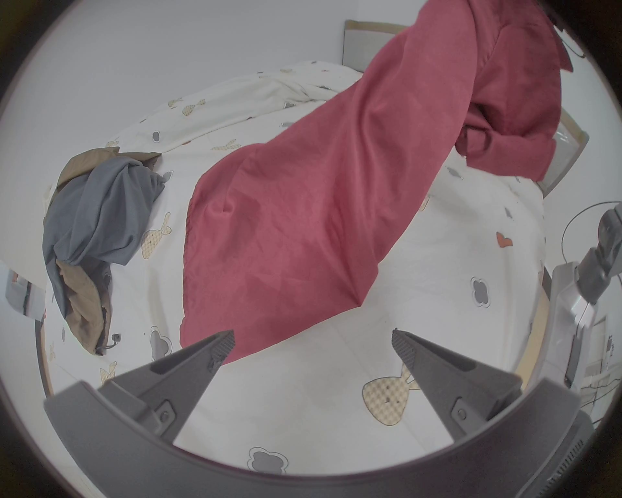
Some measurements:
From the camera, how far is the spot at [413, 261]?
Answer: 19.8cm
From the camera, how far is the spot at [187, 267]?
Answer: 18.7cm
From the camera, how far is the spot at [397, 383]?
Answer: 13.5cm
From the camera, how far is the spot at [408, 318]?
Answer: 16.7cm
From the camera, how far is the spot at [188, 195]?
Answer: 26.1cm
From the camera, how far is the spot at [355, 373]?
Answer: 14.4cm
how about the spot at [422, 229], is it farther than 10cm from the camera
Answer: Yep
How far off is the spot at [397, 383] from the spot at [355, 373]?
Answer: 5.0cm
